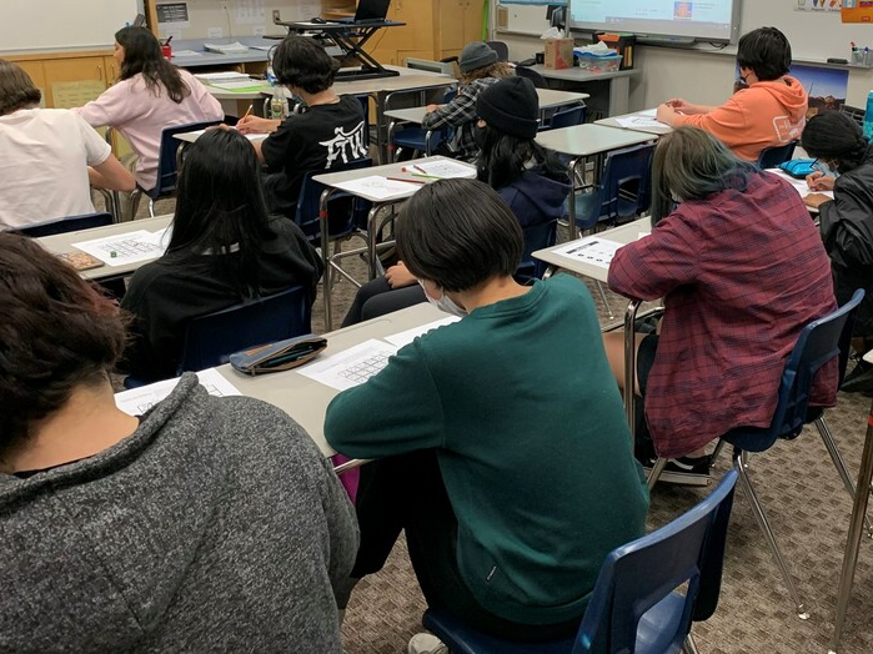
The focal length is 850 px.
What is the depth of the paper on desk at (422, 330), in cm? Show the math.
Endpoints: (386, 342), (461, 317)
Physical span ≈ 18.1 cm
Span in pixels = √((461 − 386)² + (342 − 317)²) = 79 px
Depth = focal length × physical span ÷ span in pixels = 850 × 18.1 ÷ 79 = 194.7 cm
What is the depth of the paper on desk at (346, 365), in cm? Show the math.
Endpoints: (314, 380), (397, 347)
Physical span ≈ 18.8 cm
Span in pixels = √((397 − 314)² + (380 − 347)²) = 89 px
Depth = focal length × physical span ÷ span in pixels = 850 × 18.8 ÷ 89 = 179.6 cm
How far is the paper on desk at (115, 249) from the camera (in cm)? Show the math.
Endpoints: (72, 247), (170, 229)
Physical span ≈ 29.1 cm
Span in pixels = √((170 − 72)² + (247 − 229)²) = 100 px
Depth = focal length × physical span ÷ span in pixels = 850 × 29.1 ÷ 100 = 247.3 cm
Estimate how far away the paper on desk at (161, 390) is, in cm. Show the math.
Endpoints: (117, 405), (229, 381)
Physical span ≈ 22.0 cm
Span in pixels = √((229 − 117)² + (405 − 381)²) = 115 px
Depth = focal length × physical span ÷ span in pixels = 850 × 22.0 ÷ 115 = 162.6 cm
